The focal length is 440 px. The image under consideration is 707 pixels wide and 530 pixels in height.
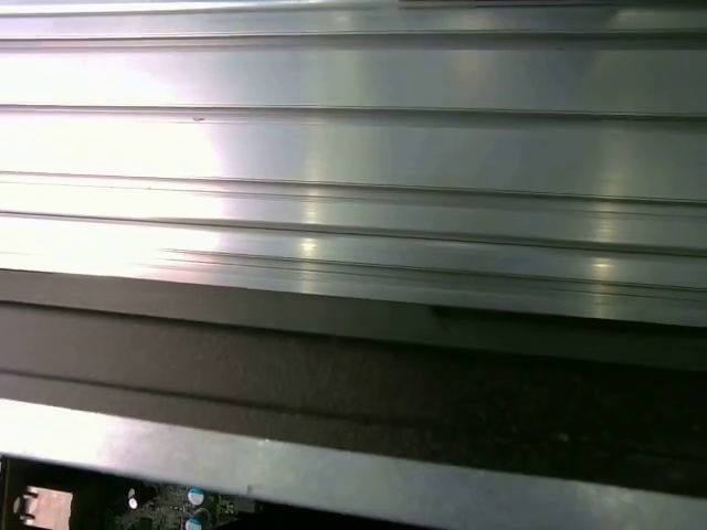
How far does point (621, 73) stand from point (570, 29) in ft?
0.10

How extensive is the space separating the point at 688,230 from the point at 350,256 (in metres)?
0.15

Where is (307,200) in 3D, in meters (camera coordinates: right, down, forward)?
(-0.022, -0.036, 0.218)

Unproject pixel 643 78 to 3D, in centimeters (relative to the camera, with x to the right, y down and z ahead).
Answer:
(12.7, -8.5, 18.8)

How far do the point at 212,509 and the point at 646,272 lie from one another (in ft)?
0.74

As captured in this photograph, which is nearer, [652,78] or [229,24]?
[652,78]

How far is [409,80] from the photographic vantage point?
8.15 inches

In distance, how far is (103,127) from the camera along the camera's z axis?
0.772ft

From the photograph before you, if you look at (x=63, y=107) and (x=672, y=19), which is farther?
(x=63, y=107)

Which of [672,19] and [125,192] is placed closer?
[672,19]

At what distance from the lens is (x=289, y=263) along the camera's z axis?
0.22m

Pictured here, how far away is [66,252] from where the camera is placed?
240mm

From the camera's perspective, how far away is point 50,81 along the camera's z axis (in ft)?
0.79

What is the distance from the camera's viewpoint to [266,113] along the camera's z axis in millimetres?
220

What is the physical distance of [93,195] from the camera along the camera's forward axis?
0.24 metres

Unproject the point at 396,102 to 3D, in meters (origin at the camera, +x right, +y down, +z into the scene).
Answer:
(0.021, -0.082, 0.209)

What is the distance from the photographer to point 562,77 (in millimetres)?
195

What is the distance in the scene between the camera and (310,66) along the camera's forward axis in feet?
0.71

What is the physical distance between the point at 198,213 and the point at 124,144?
0.188ft

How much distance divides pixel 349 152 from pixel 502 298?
0.330ft

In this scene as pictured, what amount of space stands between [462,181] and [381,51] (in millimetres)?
74
